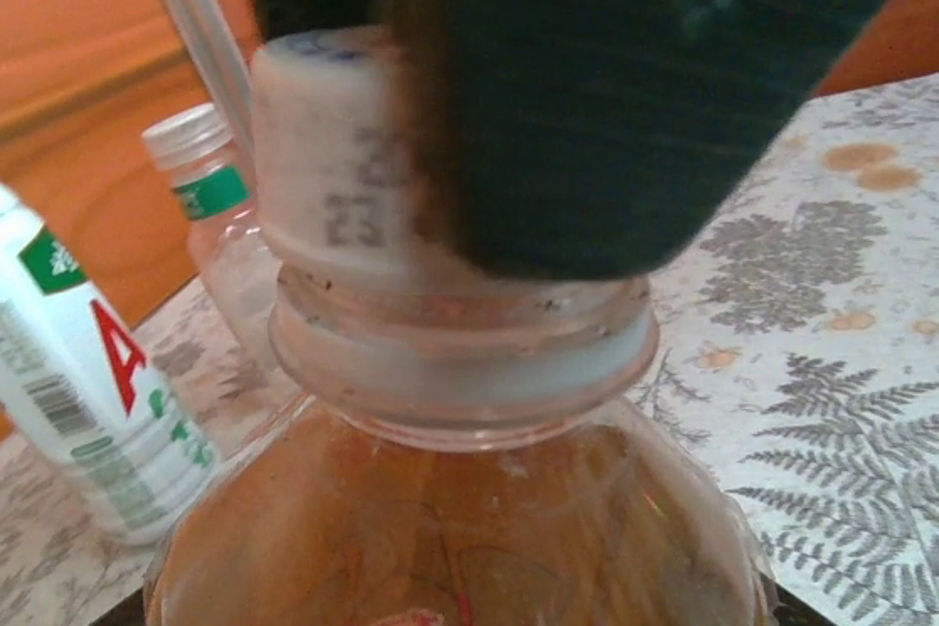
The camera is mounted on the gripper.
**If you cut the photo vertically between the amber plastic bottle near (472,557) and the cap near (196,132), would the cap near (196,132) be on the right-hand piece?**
no

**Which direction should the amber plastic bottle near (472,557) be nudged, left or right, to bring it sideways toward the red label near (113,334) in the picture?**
left

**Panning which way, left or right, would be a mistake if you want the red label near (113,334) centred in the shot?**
right

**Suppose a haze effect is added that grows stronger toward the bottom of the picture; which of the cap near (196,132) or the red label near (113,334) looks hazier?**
the red label

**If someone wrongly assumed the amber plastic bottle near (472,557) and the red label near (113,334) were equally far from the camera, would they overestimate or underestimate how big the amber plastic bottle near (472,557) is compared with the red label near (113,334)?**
overestimate

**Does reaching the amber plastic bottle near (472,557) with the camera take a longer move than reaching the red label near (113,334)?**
no

